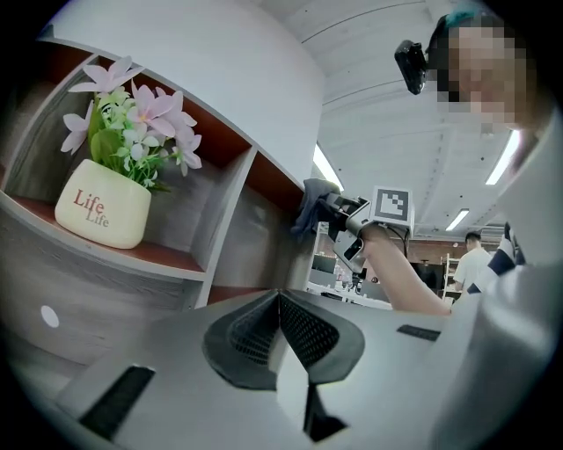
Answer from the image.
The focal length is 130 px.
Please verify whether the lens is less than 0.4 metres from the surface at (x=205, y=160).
yes

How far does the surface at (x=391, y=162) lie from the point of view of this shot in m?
roughly 1.66 metres

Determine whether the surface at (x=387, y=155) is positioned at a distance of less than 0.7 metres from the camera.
no

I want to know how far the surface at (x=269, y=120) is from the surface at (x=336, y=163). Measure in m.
roughly 2.19 metres

